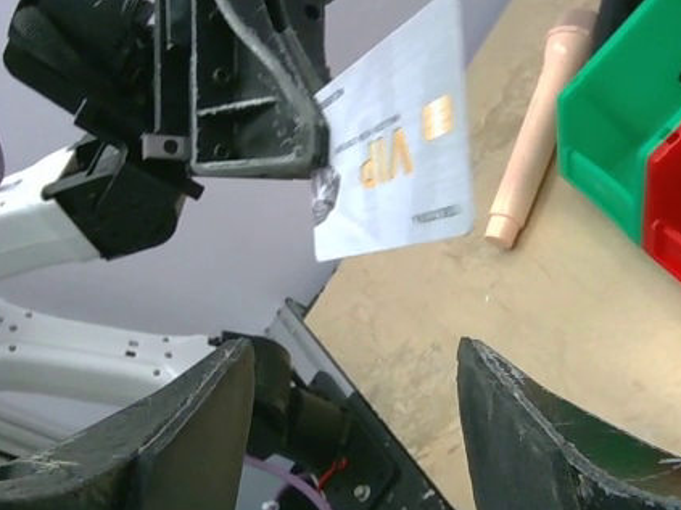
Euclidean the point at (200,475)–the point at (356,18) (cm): 75.1
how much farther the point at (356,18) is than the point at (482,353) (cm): 64.8
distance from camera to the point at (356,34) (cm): 78.2
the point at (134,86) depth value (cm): 32.4
